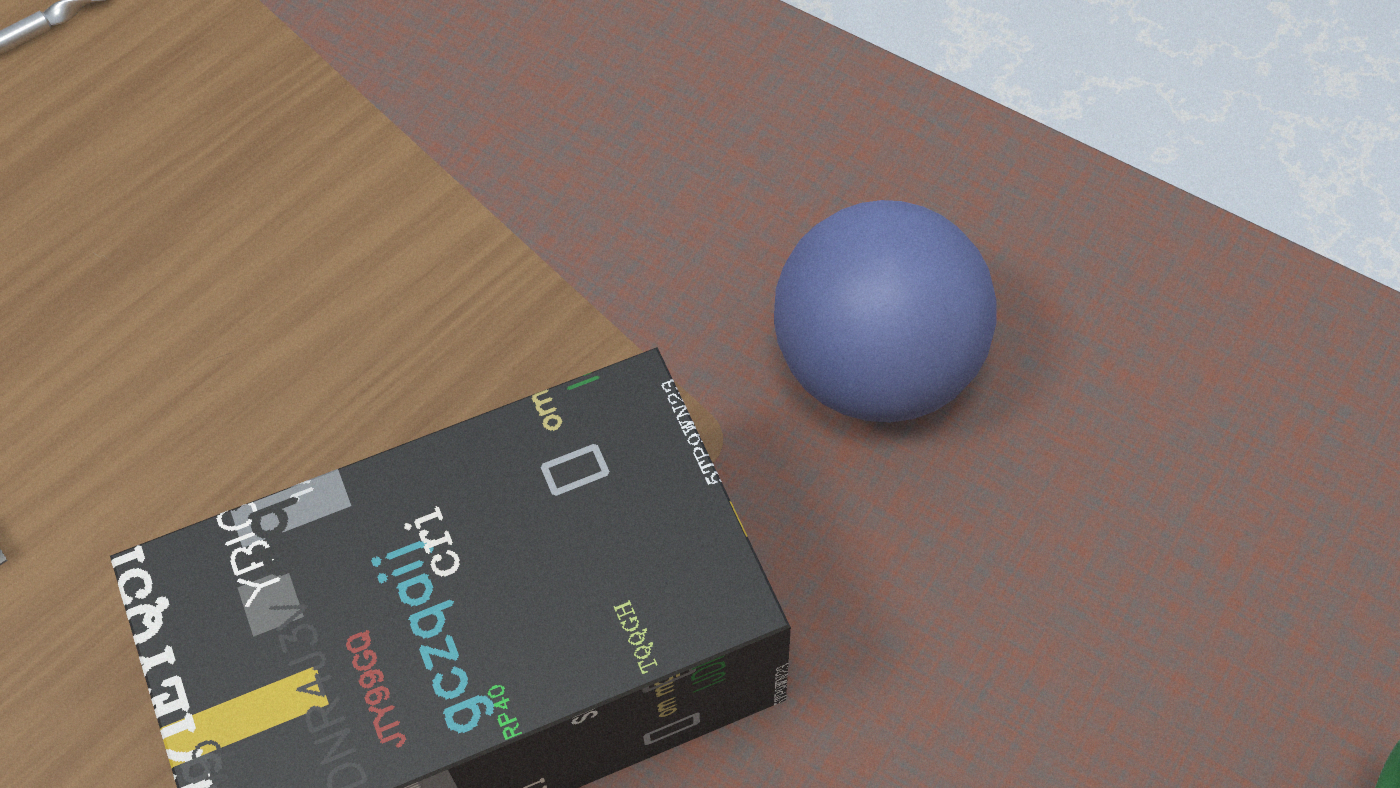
the box near <466, 606> distance from the spot at pixel <936, 354> (centimeters): 15.1
the ball near <885, 311> distance from the spot at pixel <872, 71> (centimeters): 14.7
the spot at pixel <41, 270> distance from the spot at pixel <491, 556> (centimeters): 21.8
the spot at pixel <162, 413> distance from the spot at pixel <612, 305> (centimeters): 14.7
camera-nearest of the spot at pixel <872, 71> and the box near <466, 606>: box near <466, 606>
the spot at pixel <162, 413> camera depth (centimeters): 56.1
the ball near <885, 311> or the spot at pixel <612, 305> in front: ball near <885, 311>
the spot at pixel <410, 653> depth (from camera) (centimeters): 45.7
